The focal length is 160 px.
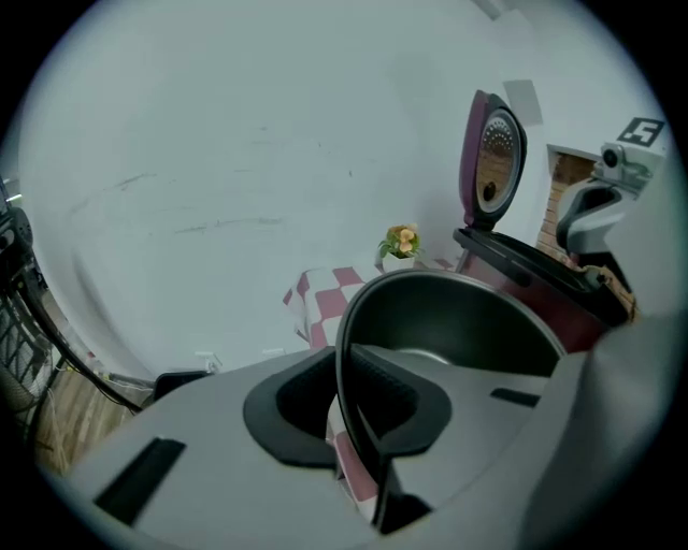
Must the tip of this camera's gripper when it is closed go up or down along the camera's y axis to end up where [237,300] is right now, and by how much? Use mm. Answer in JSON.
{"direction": "down", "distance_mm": 31}

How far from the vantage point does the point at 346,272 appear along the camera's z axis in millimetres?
444

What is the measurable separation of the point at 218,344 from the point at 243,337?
106 millimetres

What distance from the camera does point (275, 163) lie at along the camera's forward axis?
0.292 metres

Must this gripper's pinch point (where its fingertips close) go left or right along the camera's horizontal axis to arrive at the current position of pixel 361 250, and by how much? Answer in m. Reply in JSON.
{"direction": "right", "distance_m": 0.050}

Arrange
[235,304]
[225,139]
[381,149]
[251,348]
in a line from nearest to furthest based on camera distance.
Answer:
[225,139] < [381,149] < [235,304] < [251,348]

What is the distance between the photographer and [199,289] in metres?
0.360

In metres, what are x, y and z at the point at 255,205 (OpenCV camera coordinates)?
(-0.191, -0.145, 0.321)

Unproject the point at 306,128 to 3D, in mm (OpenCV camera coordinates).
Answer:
(-73, -301, 272)

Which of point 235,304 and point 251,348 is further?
point 251,348

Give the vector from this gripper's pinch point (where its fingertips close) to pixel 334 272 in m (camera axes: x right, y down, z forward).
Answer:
(-0.026, -0.049, 0.328)

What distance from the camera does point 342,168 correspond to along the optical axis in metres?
0.337

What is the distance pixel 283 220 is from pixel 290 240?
0.051 m

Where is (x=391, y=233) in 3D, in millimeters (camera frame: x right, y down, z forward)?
(134, -99, 415)

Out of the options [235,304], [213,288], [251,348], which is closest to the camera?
[213,288]

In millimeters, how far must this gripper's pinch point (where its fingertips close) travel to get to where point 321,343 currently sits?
162

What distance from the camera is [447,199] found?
462 mm

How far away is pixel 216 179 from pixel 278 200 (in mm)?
145

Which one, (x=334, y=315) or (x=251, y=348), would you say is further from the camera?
(x=251, y=348)

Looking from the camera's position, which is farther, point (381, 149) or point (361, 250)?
point (361, 250)

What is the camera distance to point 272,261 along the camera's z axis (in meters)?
0.394

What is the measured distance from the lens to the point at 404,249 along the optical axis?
384 mm

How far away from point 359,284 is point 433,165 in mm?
413

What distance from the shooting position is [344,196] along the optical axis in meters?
0.371

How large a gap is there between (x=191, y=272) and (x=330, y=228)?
38.4 centimetres

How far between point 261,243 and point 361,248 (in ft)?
0.869

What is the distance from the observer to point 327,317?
0.303 metres
